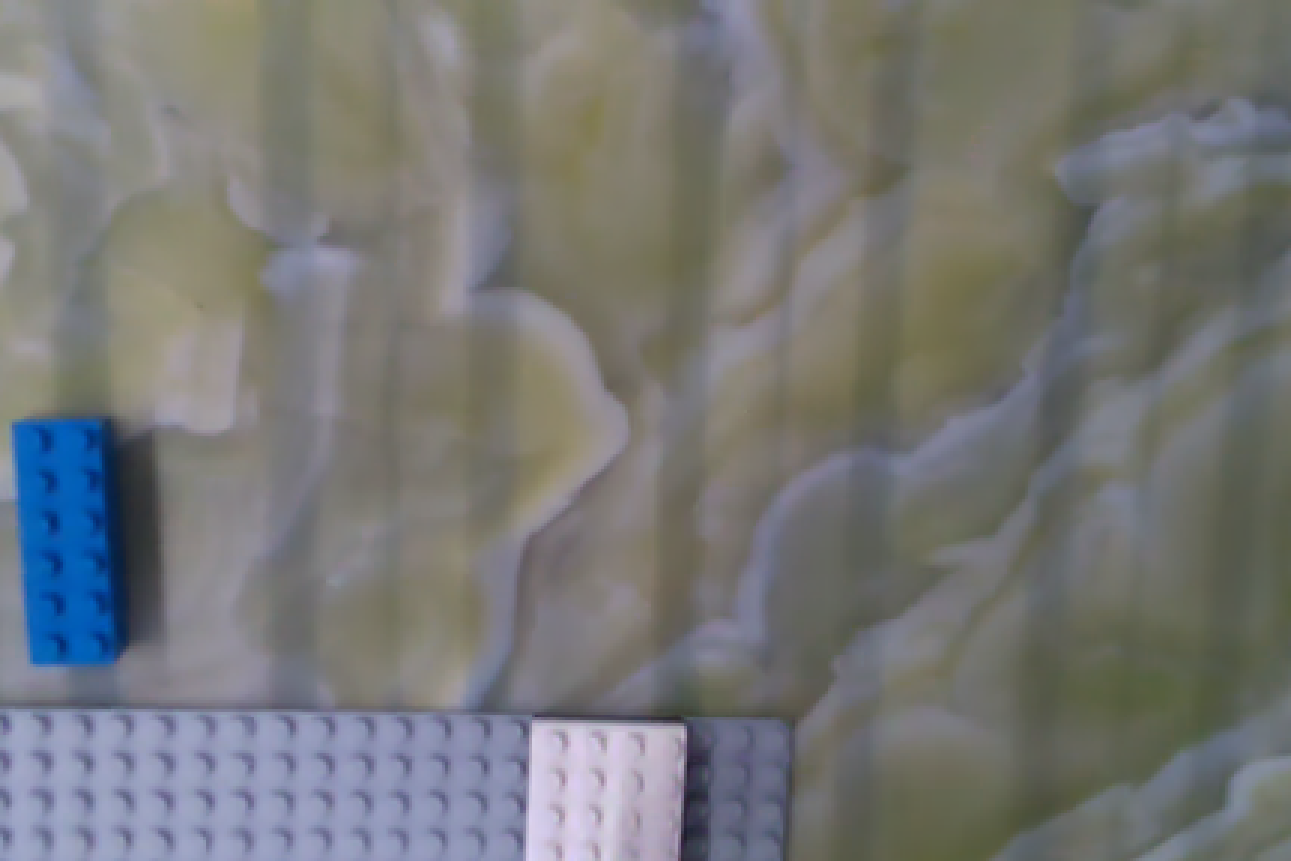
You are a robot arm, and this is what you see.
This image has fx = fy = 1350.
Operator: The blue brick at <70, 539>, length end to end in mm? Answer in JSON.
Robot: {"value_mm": 47}
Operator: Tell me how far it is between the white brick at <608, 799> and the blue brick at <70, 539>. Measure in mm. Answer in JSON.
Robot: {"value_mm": 118}
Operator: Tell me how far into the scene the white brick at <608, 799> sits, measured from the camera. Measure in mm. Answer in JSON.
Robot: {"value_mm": 279}
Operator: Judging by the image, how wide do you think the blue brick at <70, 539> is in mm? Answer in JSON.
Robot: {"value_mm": 18}
